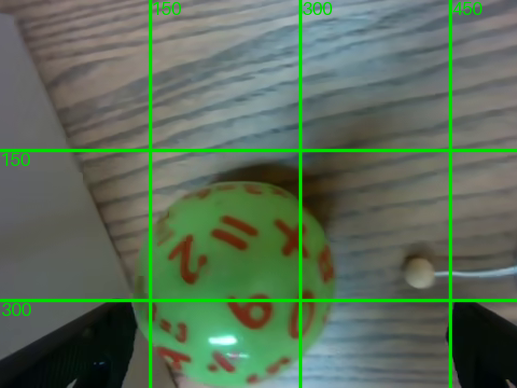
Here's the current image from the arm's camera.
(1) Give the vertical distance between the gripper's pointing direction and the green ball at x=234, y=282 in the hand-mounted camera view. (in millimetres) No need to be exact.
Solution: Up: 13 mm.
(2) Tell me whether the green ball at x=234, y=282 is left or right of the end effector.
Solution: Left.
